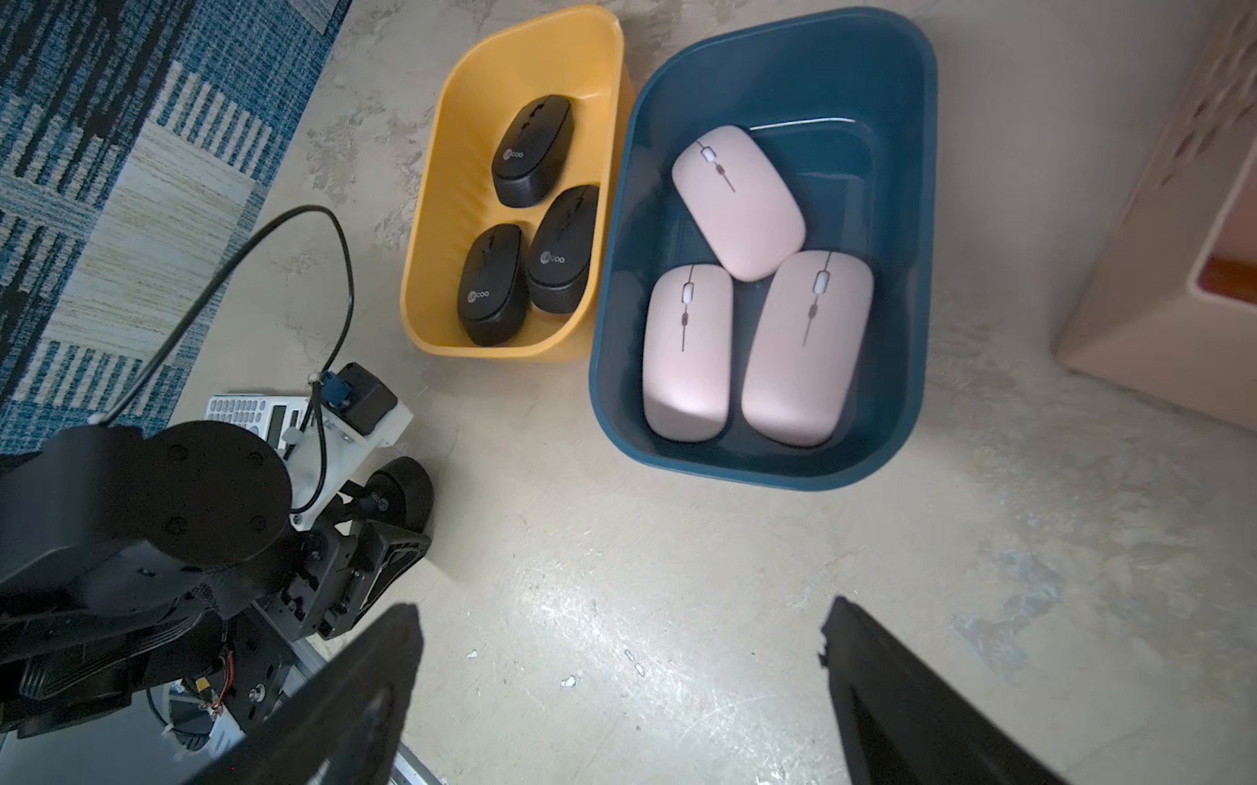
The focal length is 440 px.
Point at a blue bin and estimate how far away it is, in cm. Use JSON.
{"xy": [827, 83], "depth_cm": 27.6}
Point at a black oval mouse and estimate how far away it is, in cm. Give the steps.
Location: (530, 156)
Endpoints: (514, 206), (550, 96)
Span in pixels = √((550 - 514)² + (206 - 96)²) = 116 px
Physical span ≈ 9.3 cm
Depth = focal length · physical span / span in pixels = 440 · 9.3 / 116 = 35.3 cm
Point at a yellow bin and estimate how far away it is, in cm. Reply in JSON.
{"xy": [560, 53], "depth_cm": 34.8}
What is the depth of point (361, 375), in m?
0.290
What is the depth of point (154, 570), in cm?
18.2
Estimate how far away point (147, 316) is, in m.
0.547
